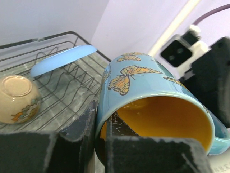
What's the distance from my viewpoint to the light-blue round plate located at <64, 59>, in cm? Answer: about 36.6 cm
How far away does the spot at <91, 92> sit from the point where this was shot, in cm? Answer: about 54.6 cm
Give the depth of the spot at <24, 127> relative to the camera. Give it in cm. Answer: about 35.5 cm
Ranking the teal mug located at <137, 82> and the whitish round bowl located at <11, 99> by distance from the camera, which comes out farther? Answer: the whitish round bowl
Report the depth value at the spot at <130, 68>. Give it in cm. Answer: about 13.2 cm
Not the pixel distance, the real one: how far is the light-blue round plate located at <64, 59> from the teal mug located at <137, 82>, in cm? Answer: about 29.9 cm
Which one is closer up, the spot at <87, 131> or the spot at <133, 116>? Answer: the spot at <87, 131>
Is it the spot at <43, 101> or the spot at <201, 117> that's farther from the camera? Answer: the spot at <43, 101>
